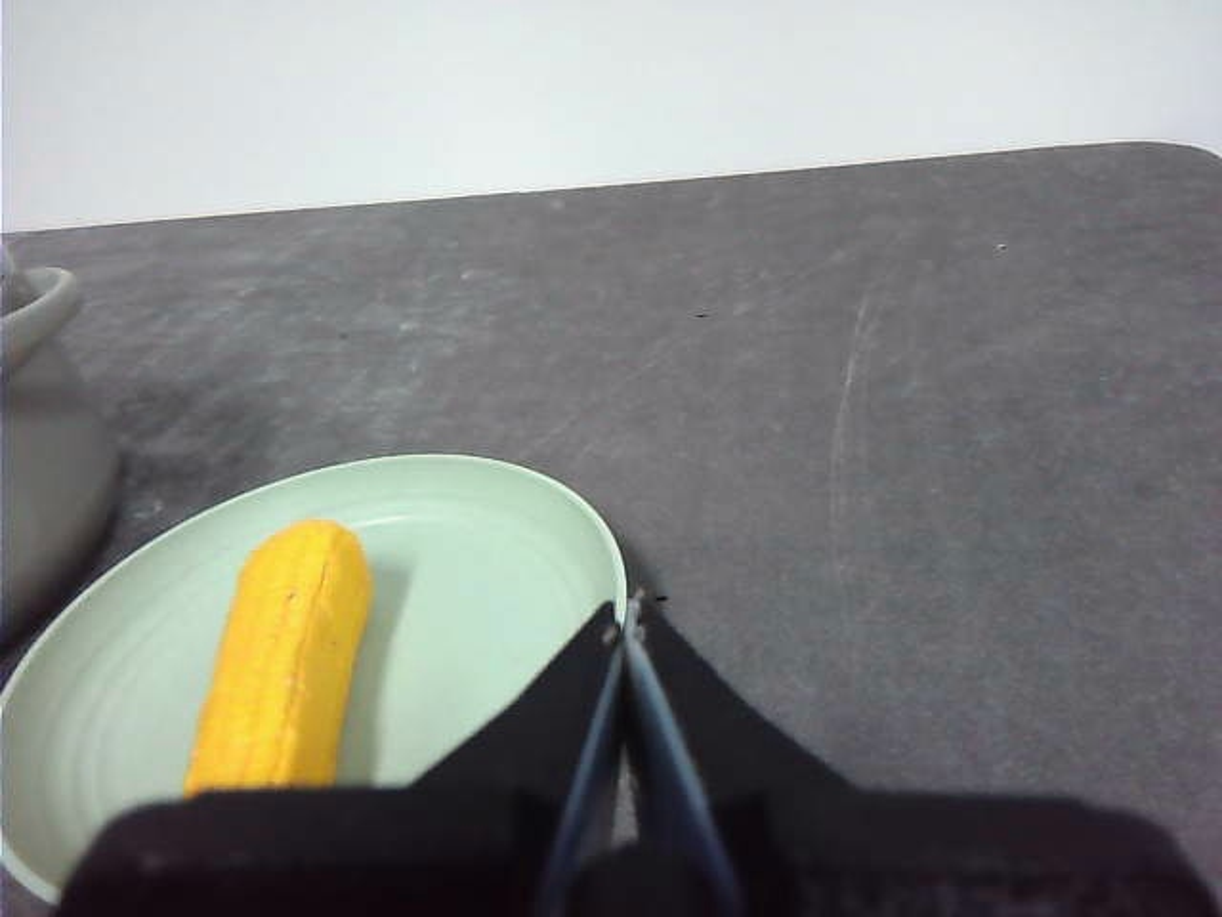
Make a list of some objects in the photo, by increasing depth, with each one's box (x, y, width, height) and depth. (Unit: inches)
- yellow corn cob: [185, 520, 187, 275]; 9.3 in
- gray pot: [0, 252, 118, 390]; 13.0 in
- light green plate: [0, 455, 626, 447]; 13.1 in

